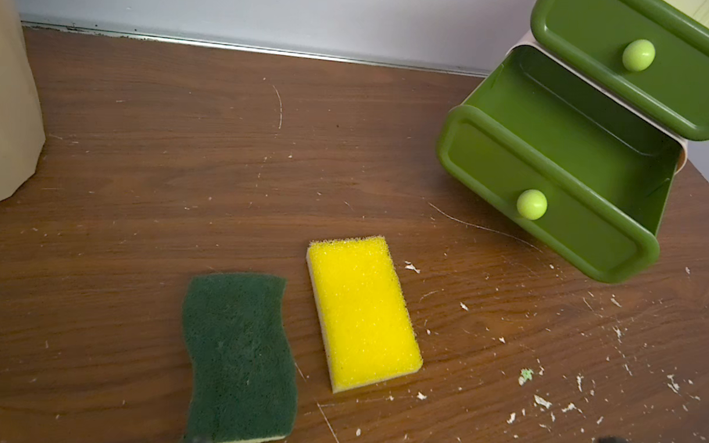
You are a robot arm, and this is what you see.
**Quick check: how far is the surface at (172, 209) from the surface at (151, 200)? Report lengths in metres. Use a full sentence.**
Measured in 3D, the distance from the surface at (172, 209) to the surface at (151, 200) is 0.020 metres.

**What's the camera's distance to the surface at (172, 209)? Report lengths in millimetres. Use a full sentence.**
The surface at (172, 209) is at a depth of 357 millimetres.

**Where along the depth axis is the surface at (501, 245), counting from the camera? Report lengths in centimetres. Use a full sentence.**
The surface at (501, 245) has a depth from the camera of 41.3 centimetres.

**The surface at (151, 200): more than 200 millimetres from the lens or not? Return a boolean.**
true

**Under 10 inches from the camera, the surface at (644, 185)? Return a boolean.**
false

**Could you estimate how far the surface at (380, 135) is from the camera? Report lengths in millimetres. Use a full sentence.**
The camera sees the surface at (380, 135) at a depth of 473 millimetres.

